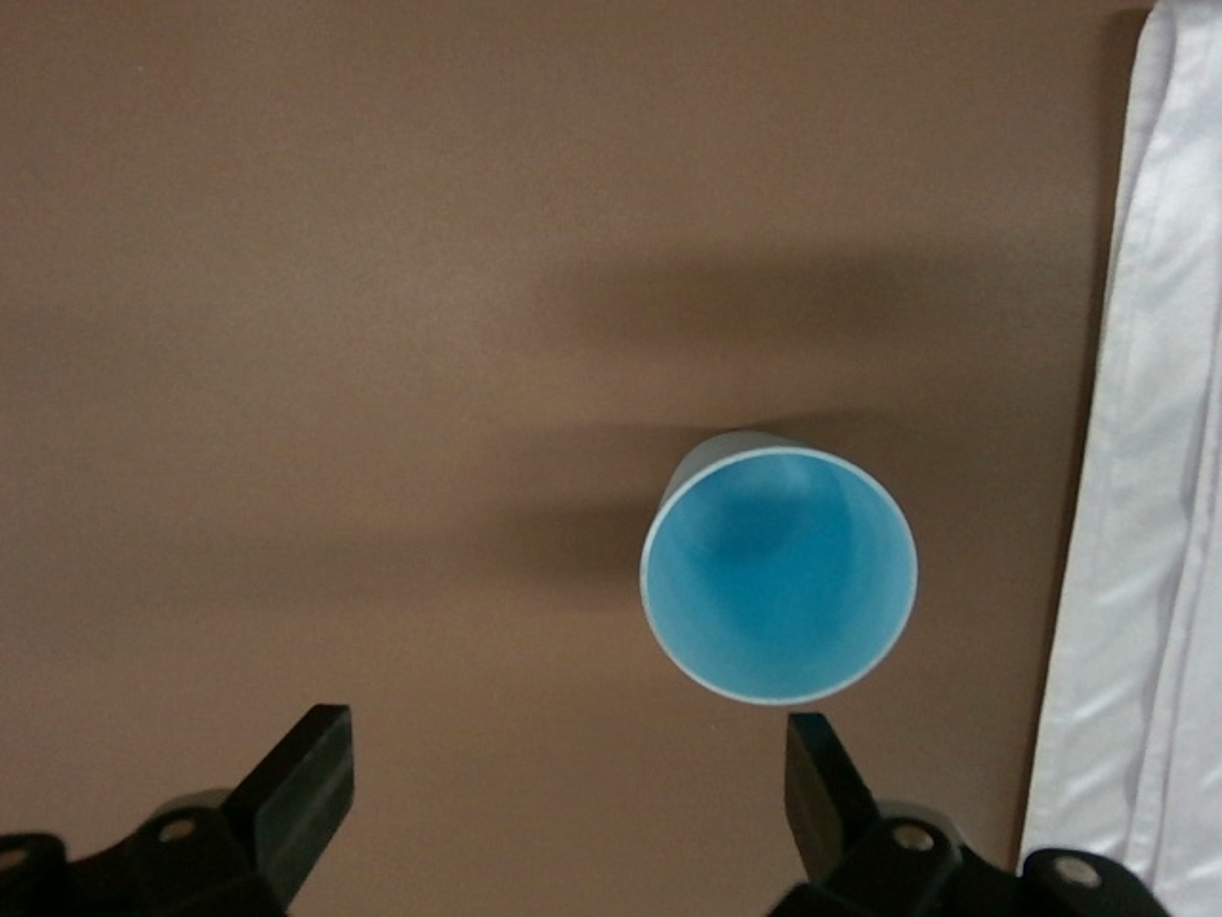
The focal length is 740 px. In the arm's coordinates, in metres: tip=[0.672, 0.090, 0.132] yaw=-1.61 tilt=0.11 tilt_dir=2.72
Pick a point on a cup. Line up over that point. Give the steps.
Cup: at (778, 572)
Going straight down, the gripper lands at: (604, 561)
Gap right in the image ≈ 0.066 m
Gap up in the image ≈ 0.000 m
Image right, in the arm's axes = (cos(yaw), sin(yaw)) = (cos(-1.61), sin(-1.61)) = (-0.039, -0.999)
Image up, in the arm's axes = (-sin(yaw), cos(yaw)) = (0.999, -0.039)
Move = gap right × image right + gap up × image up = 0.066 × (-0.039, -0.999) + 0.000 × (0.999, -0.039) = (-0.003, -0.066) m
Target = tip + move = (0.672, 0.090) + (-0.003, -0.066) = (0.669, 0.024) m
Distance to move = √((-0.003)² + (-0.066)²) = 0.066 m
Already lined up (within 0.02 m)? 0.066 ≥ 0.02, so no
